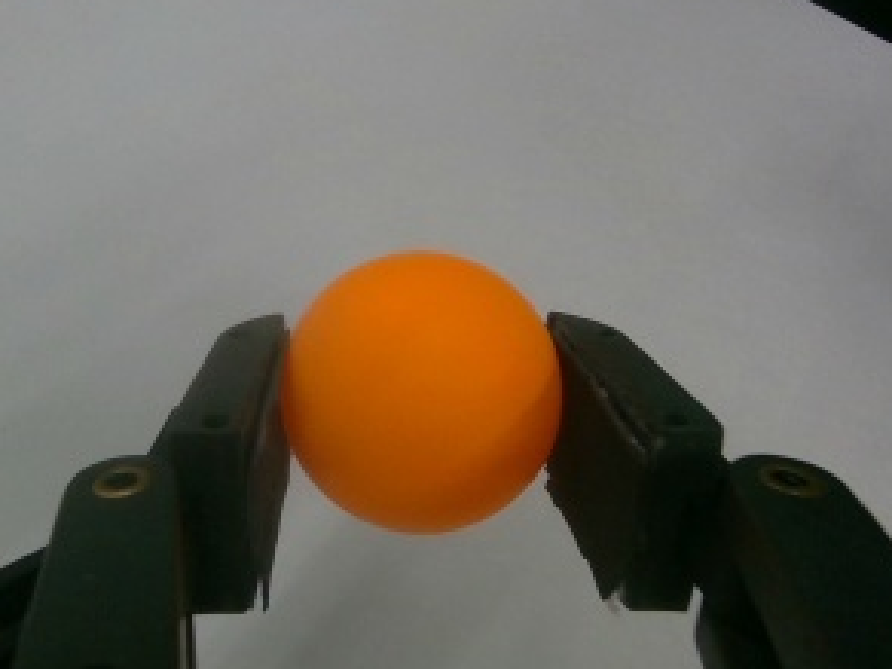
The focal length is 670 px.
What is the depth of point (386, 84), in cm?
27.3
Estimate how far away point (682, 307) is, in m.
0.23
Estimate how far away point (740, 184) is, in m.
0.28
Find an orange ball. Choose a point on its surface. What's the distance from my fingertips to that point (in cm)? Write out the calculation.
Where the fingertips would meet: pixel (408, 371), depth ≈ 11.4 cm
Orange ball: pixel (420, 398), depth ≈ 6.9 cm
Forward = object depth - fingertip depth = 6.9 - 11.4 = -4.5 cm
Right of the fingertips ≈ -0.2 cm
Down from the fingertips ≈ 0.0 cm
Straight-line distance = √(forward² + right² + down²) = √((-4.5)² + (-0.2)² + 0.0²) = 4.5 cm
